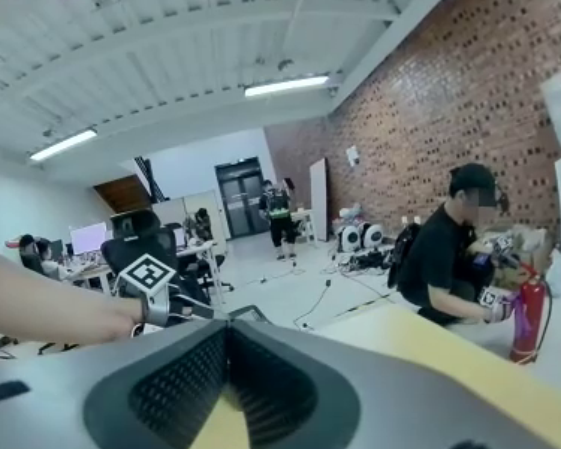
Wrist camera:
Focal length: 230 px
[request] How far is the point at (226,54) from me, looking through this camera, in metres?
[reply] About 2.29 meters.
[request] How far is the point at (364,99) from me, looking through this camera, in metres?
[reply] About 3.17 meters.
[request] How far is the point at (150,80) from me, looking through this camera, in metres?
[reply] About 2.23 meters.
